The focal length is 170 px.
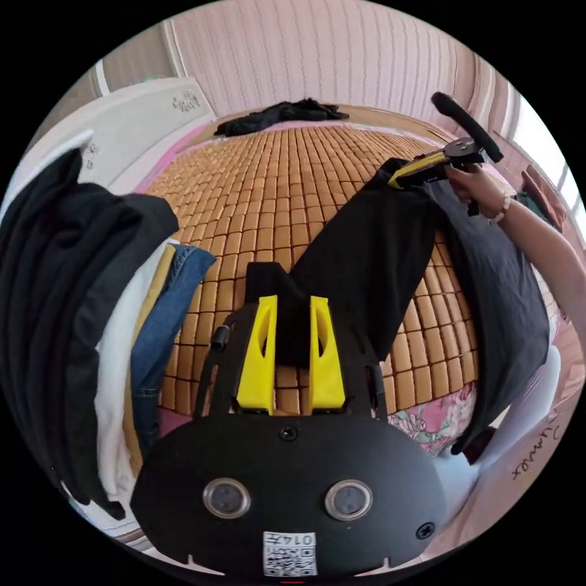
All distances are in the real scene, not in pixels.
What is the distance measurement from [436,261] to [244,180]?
0.389 m

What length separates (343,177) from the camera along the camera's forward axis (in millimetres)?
285

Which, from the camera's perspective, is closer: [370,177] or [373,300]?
[373,300]

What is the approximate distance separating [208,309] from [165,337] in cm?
6.3

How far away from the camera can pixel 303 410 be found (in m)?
0.145

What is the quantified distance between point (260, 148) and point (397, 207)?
0.445 m

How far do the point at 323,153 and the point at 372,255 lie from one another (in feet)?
1.150

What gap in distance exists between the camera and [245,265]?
0.711ft

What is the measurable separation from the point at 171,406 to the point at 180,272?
0.532 feet

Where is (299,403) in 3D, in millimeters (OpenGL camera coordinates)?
(4, -101, -148)

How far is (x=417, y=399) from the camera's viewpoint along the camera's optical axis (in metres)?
0.138

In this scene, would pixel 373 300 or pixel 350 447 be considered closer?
pixel 350 447

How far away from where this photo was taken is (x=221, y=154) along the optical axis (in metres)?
0.425

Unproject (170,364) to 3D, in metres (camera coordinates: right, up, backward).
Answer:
(-0.156, -0.081, -0.171)

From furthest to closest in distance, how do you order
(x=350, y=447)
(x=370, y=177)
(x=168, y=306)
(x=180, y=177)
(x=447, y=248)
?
(x=180, y=177) > (x=370, y=177) > (x=447, y=248) > (x=168, y=306) > (x=350, y=447)

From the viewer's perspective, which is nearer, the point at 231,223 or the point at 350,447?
the point at 350,447

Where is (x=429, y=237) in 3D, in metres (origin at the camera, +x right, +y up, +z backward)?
(0.204, 0.094, -0.205)

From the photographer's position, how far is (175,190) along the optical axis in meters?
0.349

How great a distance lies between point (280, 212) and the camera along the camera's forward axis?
0.255 m

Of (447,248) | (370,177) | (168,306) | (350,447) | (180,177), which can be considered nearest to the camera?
(350,447)

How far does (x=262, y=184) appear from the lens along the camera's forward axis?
296 millimetres

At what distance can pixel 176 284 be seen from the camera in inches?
6.34

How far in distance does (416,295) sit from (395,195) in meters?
0.185
